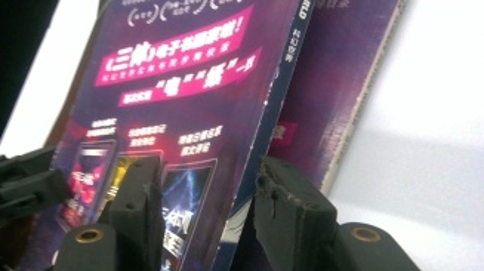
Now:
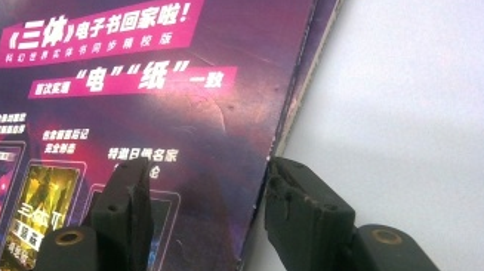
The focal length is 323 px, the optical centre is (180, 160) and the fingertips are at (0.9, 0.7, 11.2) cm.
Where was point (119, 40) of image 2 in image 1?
[190, 55]
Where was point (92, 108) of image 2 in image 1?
[168, 108]
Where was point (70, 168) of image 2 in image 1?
[150, 155]
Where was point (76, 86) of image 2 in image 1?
[156, 93]
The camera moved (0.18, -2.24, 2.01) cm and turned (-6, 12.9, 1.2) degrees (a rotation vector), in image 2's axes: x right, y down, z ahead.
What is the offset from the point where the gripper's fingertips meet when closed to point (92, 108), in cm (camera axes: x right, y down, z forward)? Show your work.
Same point in image 1: (168, 108)
Lens distortion: small
Without the rotation = (168, 108) rotated by (6, -12.9, -1.2) degrees = (91, 71)
Shift in y = 71 - 108 = -37 px
Pixels from centre = 71 - 160 = -89 px
Depth = (focal length * move down - pixels from centre * move ahead) / shift = (323 * (-2.24) - (-89) * 2.01) / (-37) = (-723.52 - (-178.89)) / (-37) = -544.63 / (-37) = 14.7 cm
Right of the camera = (x - centre x) * depth / focal length = (92 - 180) * 14.7 / 323 = -4.0 cm
Down from the camera = (y - centre y) * depth / focal length = (108 - 160) * 14.7 / 323 = -2.4 cm
Offset = (right, down, depth) - fingertips = (-4.0, -2.4, 14.7) - (0.9, 0.7, 11.2) = (-4.9, -3.1, 3.5) cm
Would closing now pinch that exact spot? no
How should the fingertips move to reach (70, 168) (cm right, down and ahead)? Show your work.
Same point in image 1: (150, 155)
Lens distortion: small
Without the rotation = (150, 155) rotated by (6, -12.9, -1.2) degrees = (73, 121)
Shift in y = 121 - 168 = -47 px
Pixels from centre = 121 - 160 = -39 px
Depth = (focal length * move down - pixels from centre * move ahead) / shift = (323 * (-2.24) - (-39) * 2.01) / (-47) = (-723.52 - (-78.39)) / (-47) = -645.13 / (-47) = 13.7 cm
Right of the camera = (x - centre x) * depth / focal length = (70 - 180) * 13.7 / 323 = -4.7 cm
Down from the camera = (y - centre y) * depth / focal length = (168 - 160) * 13.7 / 323 = 0.3 cm
Offset = (right, down, depth) - fingertips = (-4.7, 0.3, 13.7) - (0.9, 0.7, 11.2) = (-5.6, -0.4, 2.5) cm
Would closing now pinch that exact spot? no
